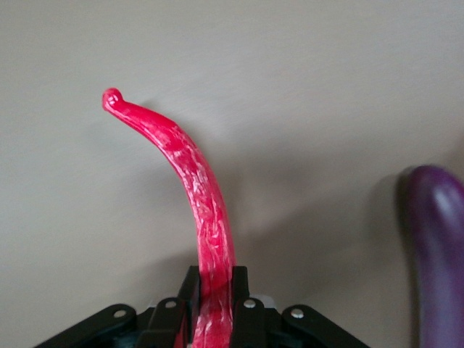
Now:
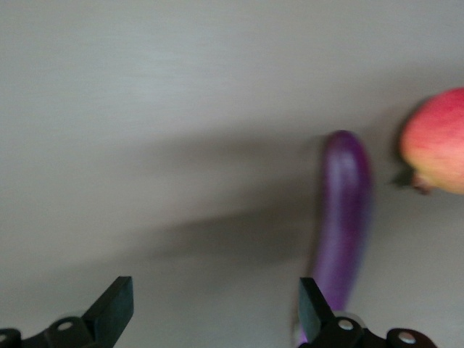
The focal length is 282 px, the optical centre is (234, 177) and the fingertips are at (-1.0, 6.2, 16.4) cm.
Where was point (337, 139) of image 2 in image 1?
[427, 176]
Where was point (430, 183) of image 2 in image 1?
out of view
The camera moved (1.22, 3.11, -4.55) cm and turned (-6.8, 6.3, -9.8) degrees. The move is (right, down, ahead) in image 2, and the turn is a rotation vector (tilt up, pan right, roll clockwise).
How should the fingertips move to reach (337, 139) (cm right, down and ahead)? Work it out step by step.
Match in image 1: (427, 176)
Lens distortion: small
Corrected for the turn = (427, 176) rotated by (6.8, -6.3, 9.8) degrees = (385, 172)
Shift in x = 385 - 337 = 48 px
Pixels from centre = 385 - 234 = 151 px
Depth = (focal length * move right - pixels from centre * move ahead) / shift = (282 * 1.22 - 151 * (-4.55)) / 48 = (344.04 - (-687.05)) / 48 = 1031.09 / 48 = 21.5 cm
Right of the camera = (x - centre x) * depth / focal length = (337 - 234) * 21.5 / 282 = 7.9 cm
Down from the camera = (y - centre y) * depth / focal length = (139 - 177) * 21.5 / 282 = -2.9 cm
From the fingertips = (right, down, depth) - fingertips = (7.9, -2.9, 21.5) - (-1.0, 6.2, 16.4) = (8.9, -9.1, 5.1) cm
Would closing now pinch that exact spot? no
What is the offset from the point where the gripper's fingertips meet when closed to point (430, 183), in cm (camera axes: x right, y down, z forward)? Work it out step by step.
Match in image 1: out of view, so can't triangulate
Estimated depth: about 21.0 cm
Right of the camera: about 14.8 cm
Down from the camera: about 0.5 cm
From the fingertips = (right, down, depth) - fingertips = (14.8, 0.5, 21.0) - (-1.0, 6.2, 16.4) = (15.8, -5.7, 4.6) cm
Would closing now pinch that exact spot? no
